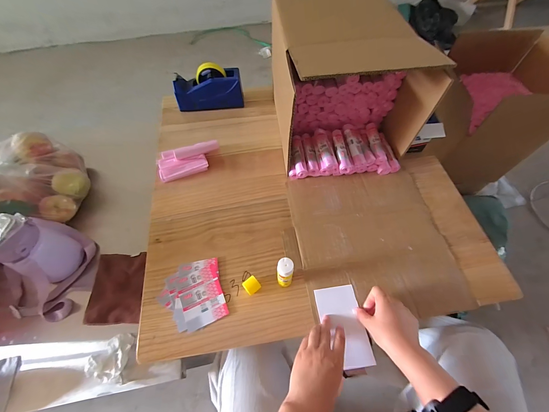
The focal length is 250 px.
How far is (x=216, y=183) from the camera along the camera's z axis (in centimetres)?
68.2

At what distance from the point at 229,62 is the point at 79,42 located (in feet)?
3.141

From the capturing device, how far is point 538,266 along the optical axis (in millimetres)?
991

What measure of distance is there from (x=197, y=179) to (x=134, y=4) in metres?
1.818

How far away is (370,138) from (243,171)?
0.355 metres

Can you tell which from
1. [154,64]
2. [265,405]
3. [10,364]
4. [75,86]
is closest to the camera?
[265,405]

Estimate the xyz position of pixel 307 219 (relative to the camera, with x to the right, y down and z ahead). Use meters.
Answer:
(0.079, 0.031, 0.594)

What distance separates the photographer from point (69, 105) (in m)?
1.618

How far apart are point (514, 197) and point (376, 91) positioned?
1.098 meters

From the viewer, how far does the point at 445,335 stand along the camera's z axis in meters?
0.513

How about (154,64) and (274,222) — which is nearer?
(274,222)

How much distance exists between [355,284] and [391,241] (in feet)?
0.459

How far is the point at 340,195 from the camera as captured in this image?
0.634 metres

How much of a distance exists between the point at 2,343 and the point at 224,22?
2.128 metres

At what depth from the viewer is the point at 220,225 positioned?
59.9 cm

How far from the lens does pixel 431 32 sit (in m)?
1.869

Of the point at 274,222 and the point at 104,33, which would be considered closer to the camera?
the point at 274,222

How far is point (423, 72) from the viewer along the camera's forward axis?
0.529 metres

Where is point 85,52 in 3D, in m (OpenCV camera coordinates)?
(-1.245, -1.006, 1.653)

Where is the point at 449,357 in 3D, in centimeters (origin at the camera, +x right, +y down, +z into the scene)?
(33.7, 29.1, 48.3)

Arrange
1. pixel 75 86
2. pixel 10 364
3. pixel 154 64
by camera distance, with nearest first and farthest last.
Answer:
1. pixel 10 364
2. pixel 75 86
3. pixel 154 64

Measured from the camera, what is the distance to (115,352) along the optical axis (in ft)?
1.697

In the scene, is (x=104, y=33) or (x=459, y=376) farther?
(x=104, y=33)
